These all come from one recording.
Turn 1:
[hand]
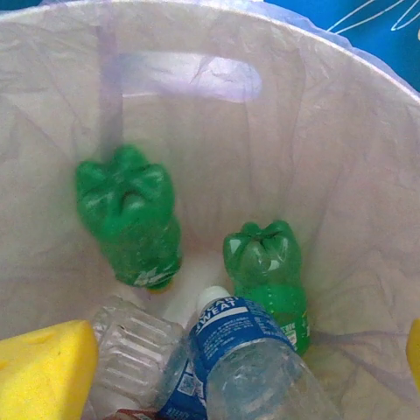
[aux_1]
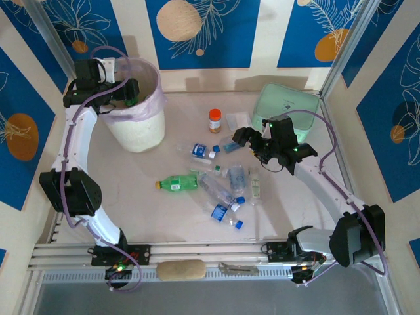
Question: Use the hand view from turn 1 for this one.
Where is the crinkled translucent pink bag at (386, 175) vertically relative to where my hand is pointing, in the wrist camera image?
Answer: Roughly 9 millimetres up.

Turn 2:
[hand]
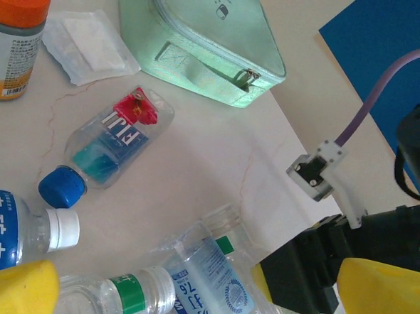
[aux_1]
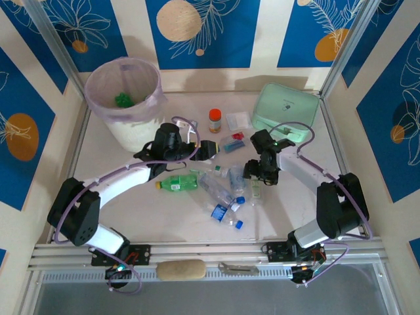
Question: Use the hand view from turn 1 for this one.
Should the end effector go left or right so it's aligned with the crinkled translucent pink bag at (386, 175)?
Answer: That's right.

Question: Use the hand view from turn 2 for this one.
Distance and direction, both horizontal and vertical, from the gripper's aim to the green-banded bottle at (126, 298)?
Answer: 50 millimetres to the left and 101 millimetres down should do it.

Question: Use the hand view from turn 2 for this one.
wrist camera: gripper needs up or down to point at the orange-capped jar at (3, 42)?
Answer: The answer is up.

